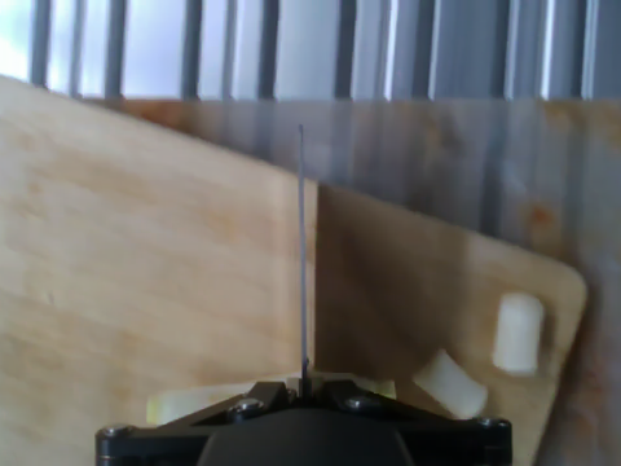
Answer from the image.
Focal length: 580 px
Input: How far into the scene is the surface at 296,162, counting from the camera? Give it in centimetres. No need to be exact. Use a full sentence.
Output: The surface at 296,162 lies at roughly 30 centimetres from the camera.
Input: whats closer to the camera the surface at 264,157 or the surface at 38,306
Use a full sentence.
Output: The nearer to the camera, of the surface at 264,157 and the surface at 38,306, is the surface at 38,306.
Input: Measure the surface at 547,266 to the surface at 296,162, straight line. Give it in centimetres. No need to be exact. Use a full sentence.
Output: A string stretched from the surface at 547,266 to the surface at 296,162 would measure 13 centimetres.
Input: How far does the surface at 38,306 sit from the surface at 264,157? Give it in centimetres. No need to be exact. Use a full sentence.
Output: Between the surface at 264,157 and the surface at 38,306, the distance is 13 centimetres.
